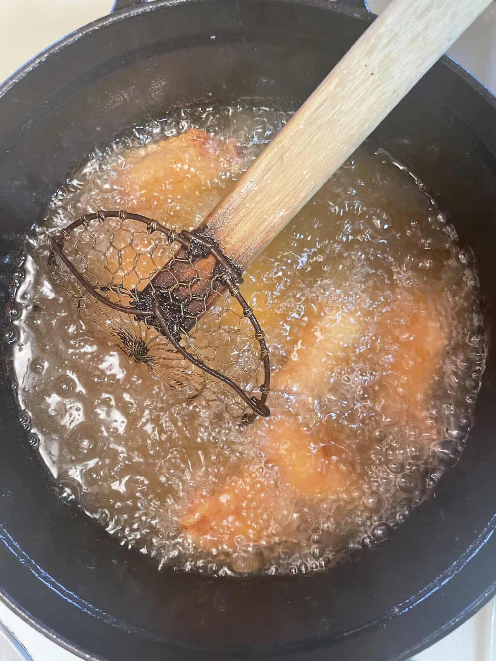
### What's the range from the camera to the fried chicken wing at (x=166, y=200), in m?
0.316 meters.

